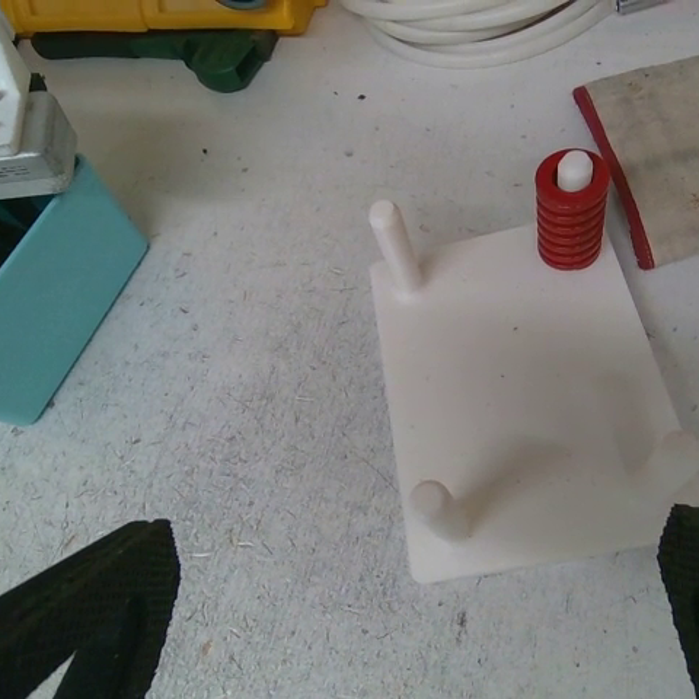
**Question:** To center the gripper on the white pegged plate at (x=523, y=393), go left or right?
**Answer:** right

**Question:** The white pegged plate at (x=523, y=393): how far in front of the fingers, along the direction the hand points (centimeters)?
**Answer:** ~14.6 cm

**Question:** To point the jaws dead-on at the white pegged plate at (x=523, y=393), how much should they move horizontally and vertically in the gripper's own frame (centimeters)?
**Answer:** 5.0 cm right, 6.0 cm down

